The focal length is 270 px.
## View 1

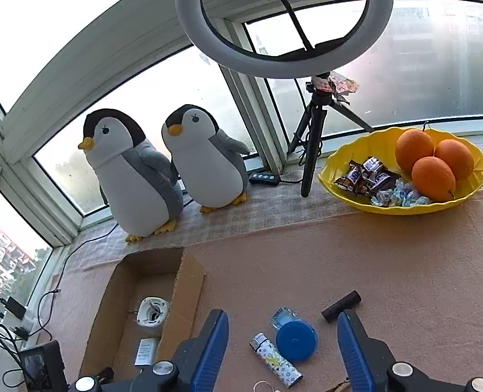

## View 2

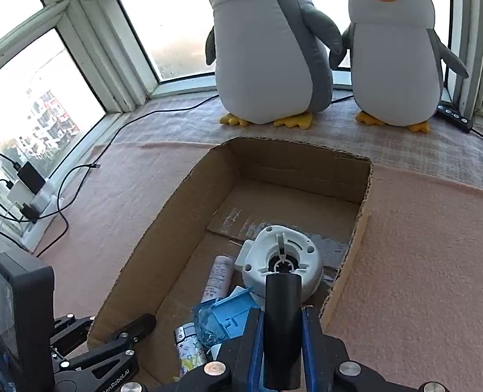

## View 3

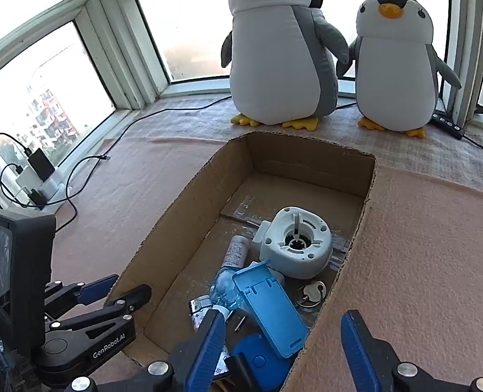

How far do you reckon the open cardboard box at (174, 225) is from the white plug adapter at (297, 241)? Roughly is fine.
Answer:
Approx. 13 cm
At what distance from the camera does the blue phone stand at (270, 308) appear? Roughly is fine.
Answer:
Approx. 20 cm
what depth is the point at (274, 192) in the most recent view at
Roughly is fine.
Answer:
Approx. 33 cm
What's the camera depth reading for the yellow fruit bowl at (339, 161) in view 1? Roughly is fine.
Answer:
Approx. 47 cm
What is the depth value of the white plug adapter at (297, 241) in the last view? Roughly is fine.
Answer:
Approx. 24 cm
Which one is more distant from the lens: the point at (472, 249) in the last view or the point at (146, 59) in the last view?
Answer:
The point at (146, 59) in the last view
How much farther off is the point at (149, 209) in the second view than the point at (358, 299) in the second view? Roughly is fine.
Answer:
Approx. 17 cm
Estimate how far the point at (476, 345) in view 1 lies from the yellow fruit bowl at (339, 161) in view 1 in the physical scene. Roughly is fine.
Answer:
Approx. 37 cm
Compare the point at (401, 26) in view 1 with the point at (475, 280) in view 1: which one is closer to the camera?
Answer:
The point at (475, 280) in view 1
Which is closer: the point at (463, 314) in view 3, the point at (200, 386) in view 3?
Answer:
The point at (200, 386) in view 3
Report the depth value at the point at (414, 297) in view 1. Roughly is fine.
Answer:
Approx. 27 cm
